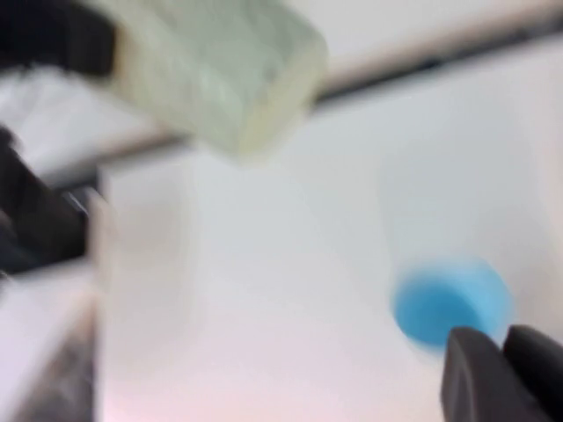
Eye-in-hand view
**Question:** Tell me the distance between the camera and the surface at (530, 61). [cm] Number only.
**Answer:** 56.1

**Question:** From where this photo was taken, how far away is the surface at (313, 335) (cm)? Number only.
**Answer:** 46.7

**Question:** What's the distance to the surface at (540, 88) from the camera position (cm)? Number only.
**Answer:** 54.2

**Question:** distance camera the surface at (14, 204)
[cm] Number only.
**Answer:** 47.5

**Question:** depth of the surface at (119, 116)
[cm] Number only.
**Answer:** 68.1

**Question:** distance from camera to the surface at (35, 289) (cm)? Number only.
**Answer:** 57.4

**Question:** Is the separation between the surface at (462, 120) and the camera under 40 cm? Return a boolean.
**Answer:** False

